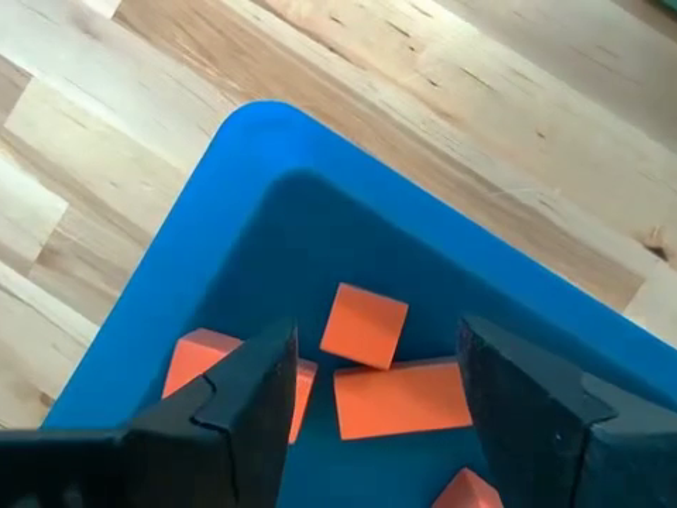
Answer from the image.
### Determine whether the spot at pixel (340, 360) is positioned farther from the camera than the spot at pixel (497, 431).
yes

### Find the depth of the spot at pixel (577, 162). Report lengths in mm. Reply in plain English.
Somewhere near 219 mm.

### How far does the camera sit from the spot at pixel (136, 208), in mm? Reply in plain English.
Estimated at 228 mm.

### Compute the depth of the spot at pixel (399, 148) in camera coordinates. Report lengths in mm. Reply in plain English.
The spot at pixel (399, 148) sits about 222 mm away.

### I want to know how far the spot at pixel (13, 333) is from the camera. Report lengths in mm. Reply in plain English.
About 232 mm.

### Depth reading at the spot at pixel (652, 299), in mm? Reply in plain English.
Close to 219 mm.

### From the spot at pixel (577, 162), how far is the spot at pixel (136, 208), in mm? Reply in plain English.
I'd say 216 mm.

